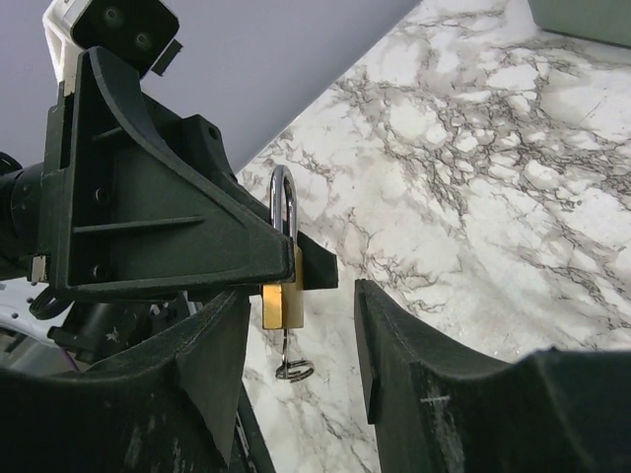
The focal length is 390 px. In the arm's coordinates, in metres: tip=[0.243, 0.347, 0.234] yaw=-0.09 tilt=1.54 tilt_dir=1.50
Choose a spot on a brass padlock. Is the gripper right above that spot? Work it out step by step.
Brass padlock: at (283, 312)
Spot straight below the gripper: (303, 289)
Error right in the image ≈ 0.001 m
Error up in the image ≈ -0.016 m
Image right, in the arm's axes = (cos(yaw), sin(yaw)) = (cos(-0.09), sin(-0.09)) = (0.996, -0.090)
Image up, in the arm's axes = (-sin(yaw), cos(yaw)) = (0.090, 0.996)
Move = error right × image right + error up × image up = 0.001 × (0.996, -0.090) + (-0.016) × (0.090, 0.996) = (0.000, -0.016) m
New position = tip + move = (0.243, 0.347) + (0.000, -0.016) = (0.243, 0.331) m
Length of the move = √(0.000² + (-0.016)²) = 0.016 m
Lined up (within 0.02 m)? 0.016 < 0.02, so yes
